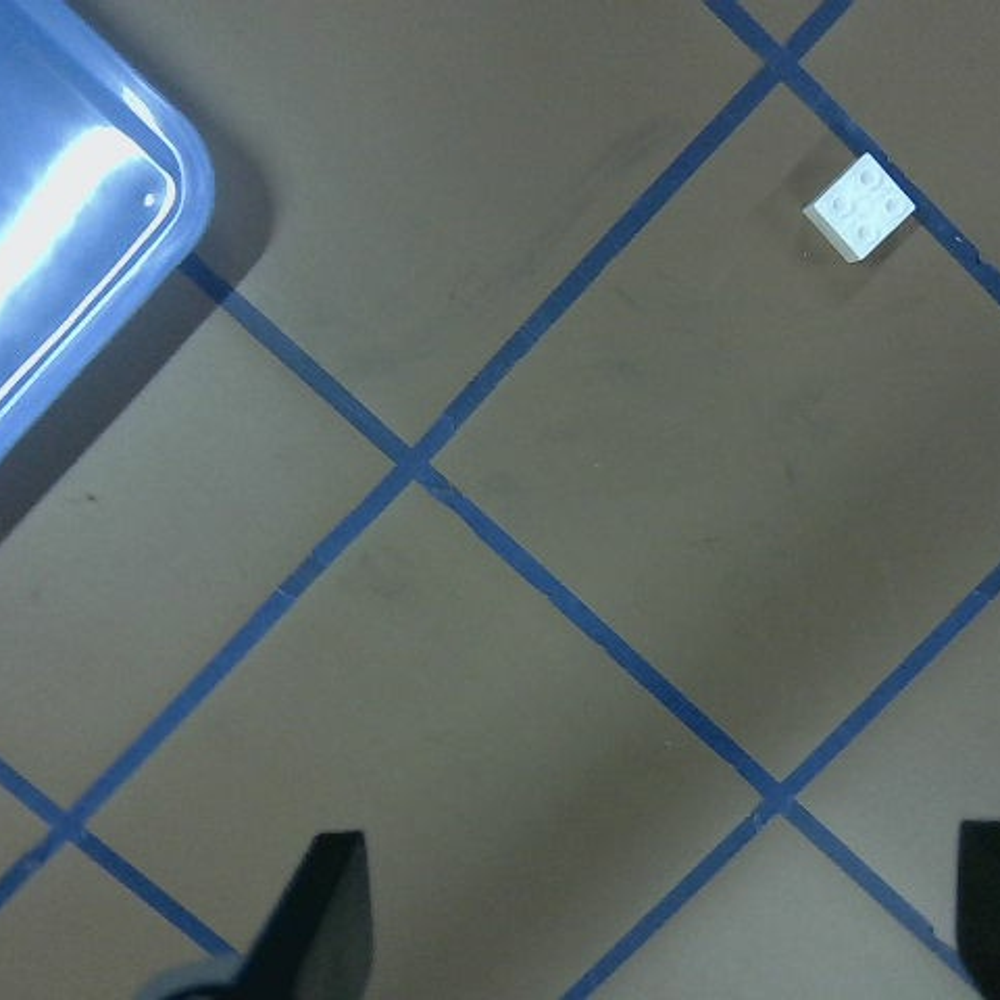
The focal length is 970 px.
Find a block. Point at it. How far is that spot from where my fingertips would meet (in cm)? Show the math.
Where the fingertips would meet: pixel (656, 849), depth: about 16.0 cm
Block: pixel (861, 209), depth: about 41.0 cm
Ahead = object depth - fingertip depth = 41.0 - 16.0 = 25.0 cm
Right of the fingertips: about 10.5 cm
Down from the fingertips: about -18.1 cm
Straight-line distance = sqrt(ahead^2 + right^2 + down^2) = sqrt(25.0^2 + 10.5^2 + (-18.1)^2) = 32.6 cm
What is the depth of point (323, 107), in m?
0.42
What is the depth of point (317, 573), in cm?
44.4
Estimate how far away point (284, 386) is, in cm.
43.1
